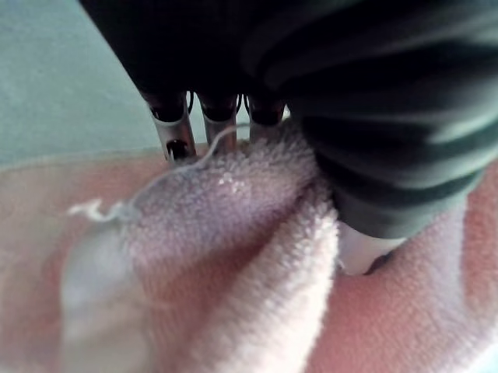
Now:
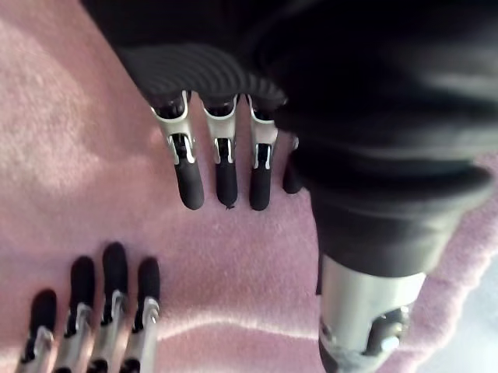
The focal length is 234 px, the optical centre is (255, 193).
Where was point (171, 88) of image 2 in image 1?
on the gripper
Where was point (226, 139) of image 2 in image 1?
moved
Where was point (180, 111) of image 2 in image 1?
on the gripper
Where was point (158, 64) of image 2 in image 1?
on the gripper
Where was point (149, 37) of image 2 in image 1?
on the gripper
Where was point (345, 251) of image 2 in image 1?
on the gripper
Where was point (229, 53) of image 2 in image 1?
on the gripper
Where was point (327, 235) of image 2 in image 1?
on the gripper
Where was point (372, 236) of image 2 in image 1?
on the gripper
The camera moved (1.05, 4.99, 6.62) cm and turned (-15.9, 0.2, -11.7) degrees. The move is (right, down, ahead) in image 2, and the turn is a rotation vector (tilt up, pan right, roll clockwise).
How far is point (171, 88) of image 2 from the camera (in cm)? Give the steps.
Same point in image 1: it moves with the camera, so can't triangulate
Depth ≈ 8.0 cm
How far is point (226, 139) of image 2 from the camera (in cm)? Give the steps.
Same point in image 1: it moved, so can't triangulate
Depth ≈ 12.9 cm
